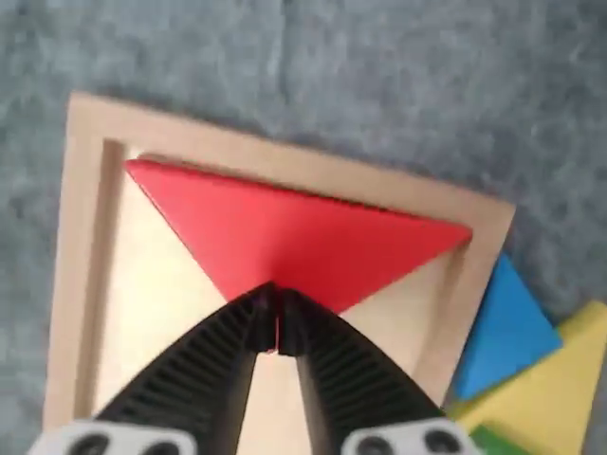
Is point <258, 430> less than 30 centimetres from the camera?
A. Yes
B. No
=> A
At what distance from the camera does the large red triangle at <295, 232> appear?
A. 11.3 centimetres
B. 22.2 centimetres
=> A
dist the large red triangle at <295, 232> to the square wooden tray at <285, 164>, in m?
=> 0.018 metres.
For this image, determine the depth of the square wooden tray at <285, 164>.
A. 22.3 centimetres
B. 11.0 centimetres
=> B
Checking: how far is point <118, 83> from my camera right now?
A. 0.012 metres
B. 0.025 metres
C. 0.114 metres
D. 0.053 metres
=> C
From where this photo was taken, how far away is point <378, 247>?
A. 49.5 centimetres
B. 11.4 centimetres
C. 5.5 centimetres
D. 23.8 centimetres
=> B
